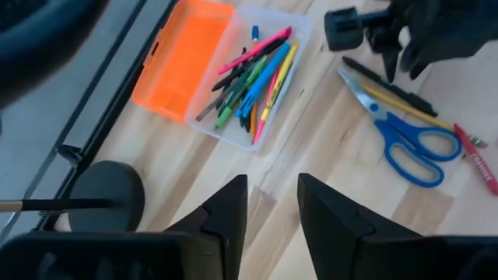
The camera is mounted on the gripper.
**Question:** With 0.3 m more along my pointing direction, would I still be short of the red pencil at (475,156)? Write 1 for yes and 0 for no.
**Answer:** 0

**Question:** Compute the lateral displacement of the red pencil at (475,156) from the center of the fingertips.
**Answer:** 0.248 m right

